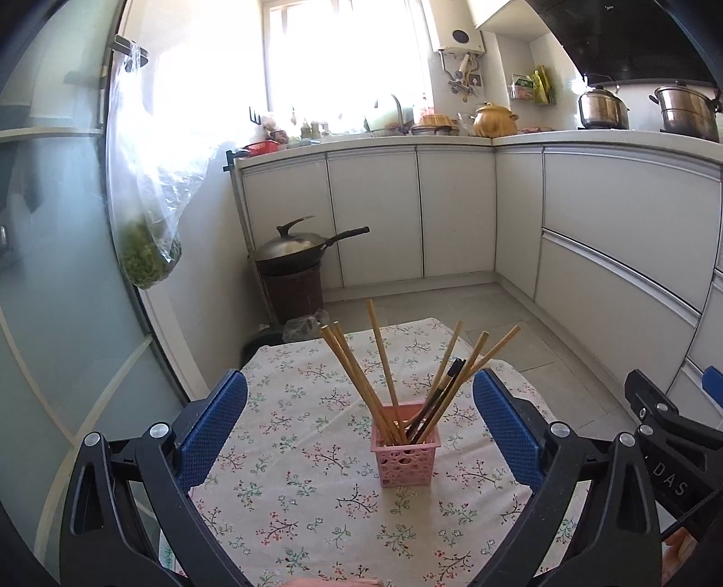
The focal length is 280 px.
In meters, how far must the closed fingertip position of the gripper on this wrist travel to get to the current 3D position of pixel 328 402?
0.372

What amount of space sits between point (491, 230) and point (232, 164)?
1200 millimetres

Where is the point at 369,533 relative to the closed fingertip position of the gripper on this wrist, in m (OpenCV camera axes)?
(0.011, 0.256, 0.117)

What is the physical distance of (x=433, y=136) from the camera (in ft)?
3.530

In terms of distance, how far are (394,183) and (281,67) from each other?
50.29 inches

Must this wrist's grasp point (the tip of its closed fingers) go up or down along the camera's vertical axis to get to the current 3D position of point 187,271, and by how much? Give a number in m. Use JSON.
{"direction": "up", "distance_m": 0.103}

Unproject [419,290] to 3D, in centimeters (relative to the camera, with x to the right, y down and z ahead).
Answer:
(29.7, -2.4, 141.5)

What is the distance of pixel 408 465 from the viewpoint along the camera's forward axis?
282mm

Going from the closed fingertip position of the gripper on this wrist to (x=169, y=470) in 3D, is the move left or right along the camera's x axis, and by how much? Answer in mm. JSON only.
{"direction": "left", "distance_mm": 49}

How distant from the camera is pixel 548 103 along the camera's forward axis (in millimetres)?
1049

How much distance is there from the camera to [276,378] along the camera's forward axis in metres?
0.533

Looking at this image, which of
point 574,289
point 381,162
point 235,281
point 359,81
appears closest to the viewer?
point 574,289

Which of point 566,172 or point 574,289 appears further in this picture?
point 574,289

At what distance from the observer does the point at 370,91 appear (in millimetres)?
1447

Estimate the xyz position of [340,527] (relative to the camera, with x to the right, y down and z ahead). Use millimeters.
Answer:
(-25, 290, 258)

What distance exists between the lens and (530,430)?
6.7 cm

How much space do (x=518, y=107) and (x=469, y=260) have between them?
103.1cm

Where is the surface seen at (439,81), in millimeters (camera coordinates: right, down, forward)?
(512, -1398, 1367)

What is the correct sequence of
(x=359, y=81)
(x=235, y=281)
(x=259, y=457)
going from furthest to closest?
(x=359, y=81)
(x=235, y=281)
(x=259, y=457)

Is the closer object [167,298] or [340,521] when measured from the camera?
[340,521]

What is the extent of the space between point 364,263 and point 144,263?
1104 mm

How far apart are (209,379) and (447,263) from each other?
1167 millimetres

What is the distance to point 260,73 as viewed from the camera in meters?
1.298

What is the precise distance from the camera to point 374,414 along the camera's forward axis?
0.300 m

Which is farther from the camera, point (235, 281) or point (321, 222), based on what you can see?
point (321, 222)

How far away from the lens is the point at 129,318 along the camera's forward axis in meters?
0.337

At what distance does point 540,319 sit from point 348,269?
931mm
